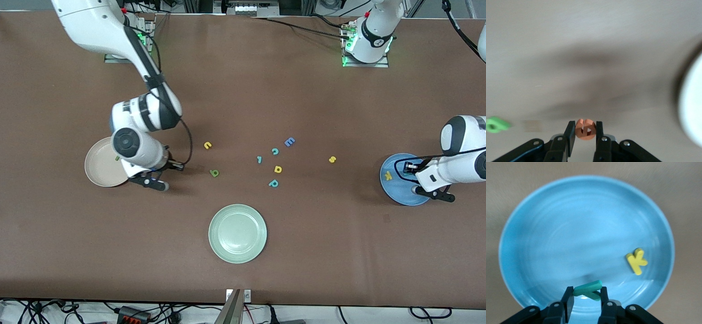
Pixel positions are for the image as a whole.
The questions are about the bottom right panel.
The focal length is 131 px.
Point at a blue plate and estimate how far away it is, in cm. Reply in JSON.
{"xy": [570, 229], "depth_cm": 15.4}
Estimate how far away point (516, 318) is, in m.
0.098
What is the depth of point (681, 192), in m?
0.150
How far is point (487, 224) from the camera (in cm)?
15.1
